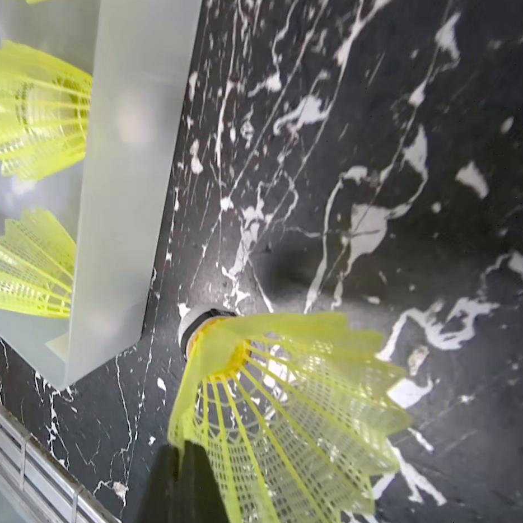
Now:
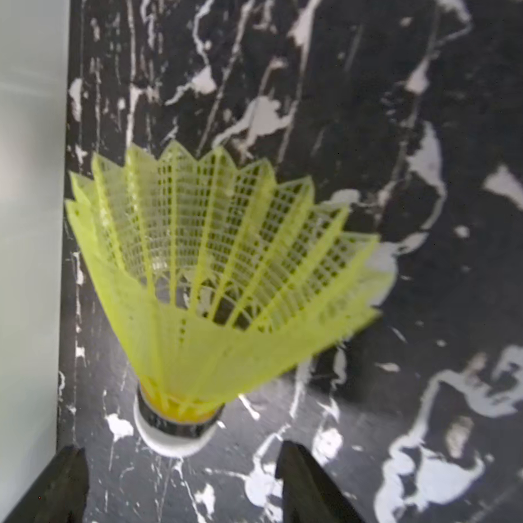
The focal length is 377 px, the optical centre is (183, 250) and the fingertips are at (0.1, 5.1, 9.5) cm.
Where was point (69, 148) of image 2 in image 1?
[183, 118]
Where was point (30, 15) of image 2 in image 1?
[172, 33]
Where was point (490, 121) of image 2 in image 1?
[465, 130]
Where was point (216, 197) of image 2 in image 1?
[271, 162]
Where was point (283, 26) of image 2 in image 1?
[330, 50]
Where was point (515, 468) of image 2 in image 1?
[456, 392]
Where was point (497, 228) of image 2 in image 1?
[461, 208]
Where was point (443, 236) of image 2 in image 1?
[422, 208]
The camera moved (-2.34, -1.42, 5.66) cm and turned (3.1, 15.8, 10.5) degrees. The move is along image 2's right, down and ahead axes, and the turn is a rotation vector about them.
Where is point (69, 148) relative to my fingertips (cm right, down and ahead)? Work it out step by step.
In image 1: (183, 118)
Lens distortion: small, but non-square pixels can throw off triangulation
Depth by eye ≈ 12.0 cm
Right of the camera ≈ -3.7 cm
Down from the camera ≈ -3.0 cm
From the fingertips = (right, down, depth) - fingertips = (-3.7, -3.0, 12.0) - (0.1, 5.1, 9.5) = (-3.8, -8.1, 2.5) cm
Would closing now pinch that exact spot? no
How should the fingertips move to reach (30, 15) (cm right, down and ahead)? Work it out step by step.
In image 1: (172, 33)
Lens distortion: small, but non-square pixels can throw off triangulation
Depth by eye ≈ 9.8 cm
Right of the camera ≈ -4.0 cm
Down from the camera ≈ -5.7 cm
From the fingertips = (right, down, depth) - fingertips = (-4.0, -5.7, 9.8) - (0.1, 5.1, 9.5) = (-4.1, -10.8, 0.3) cm
Would closing now pinch that exact spot? no
